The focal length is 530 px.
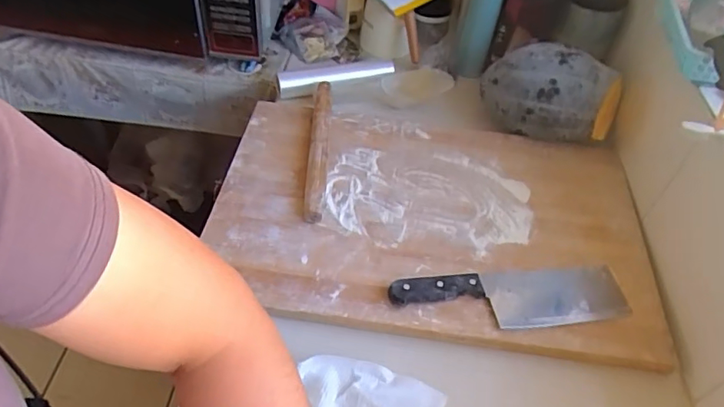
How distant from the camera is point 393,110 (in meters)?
0.896

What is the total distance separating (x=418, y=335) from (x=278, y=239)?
21.0 centimetres

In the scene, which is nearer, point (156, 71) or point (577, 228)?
point (577, 228)

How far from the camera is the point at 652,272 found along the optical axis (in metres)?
0.684

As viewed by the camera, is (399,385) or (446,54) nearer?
(399,385)

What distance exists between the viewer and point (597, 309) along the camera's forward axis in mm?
638

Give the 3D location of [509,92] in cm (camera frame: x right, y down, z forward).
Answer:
(22.3, -16.7, 80.5)

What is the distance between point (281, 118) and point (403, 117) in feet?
0.635

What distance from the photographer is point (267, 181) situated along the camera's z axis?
731 millimetres

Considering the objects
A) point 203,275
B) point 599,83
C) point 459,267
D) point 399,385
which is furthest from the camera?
point 599,83

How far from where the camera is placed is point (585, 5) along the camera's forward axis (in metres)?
0.838

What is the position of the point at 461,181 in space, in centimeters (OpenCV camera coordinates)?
(14.2, -3.1, 76.5)

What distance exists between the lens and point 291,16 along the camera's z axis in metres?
1.052

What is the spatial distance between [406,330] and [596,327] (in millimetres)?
221

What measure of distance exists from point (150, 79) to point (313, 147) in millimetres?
396

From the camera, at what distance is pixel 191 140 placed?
1.163 metres

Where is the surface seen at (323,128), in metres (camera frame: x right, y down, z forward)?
(-0.056, -0.109, 0.781)

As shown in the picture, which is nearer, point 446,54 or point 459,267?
point 459,267

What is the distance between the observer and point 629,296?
2.143 ft

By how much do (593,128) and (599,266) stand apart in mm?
227

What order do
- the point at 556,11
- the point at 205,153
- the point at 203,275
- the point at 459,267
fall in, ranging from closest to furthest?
the point at 203,275
the point at 459,267
the point at 556,11
the point at 205,153

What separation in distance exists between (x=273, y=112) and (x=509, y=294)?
0.448 meters

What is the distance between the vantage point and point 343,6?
100.6 centimetres
